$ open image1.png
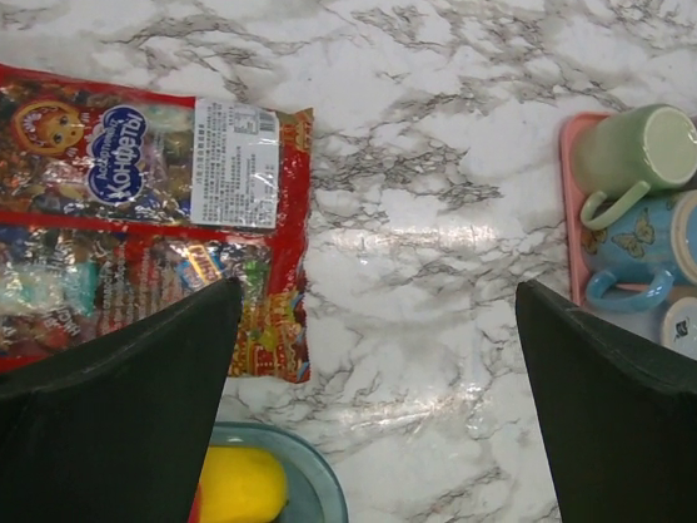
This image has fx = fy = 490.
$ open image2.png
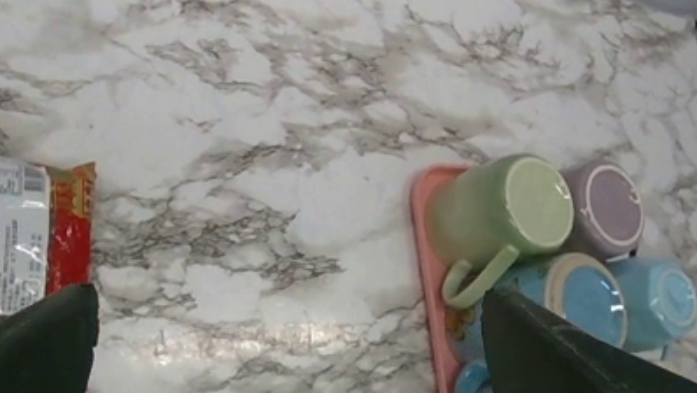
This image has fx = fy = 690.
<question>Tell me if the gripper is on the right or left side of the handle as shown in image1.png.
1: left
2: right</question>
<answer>1</answer>
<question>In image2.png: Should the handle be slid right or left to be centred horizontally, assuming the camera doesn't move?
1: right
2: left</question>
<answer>2</answer>
